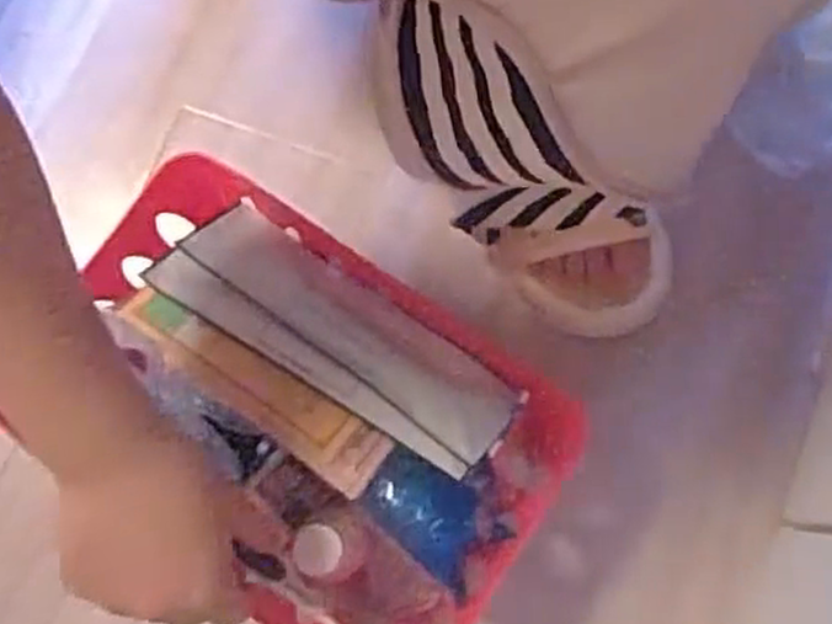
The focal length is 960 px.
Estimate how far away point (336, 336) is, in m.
0.57
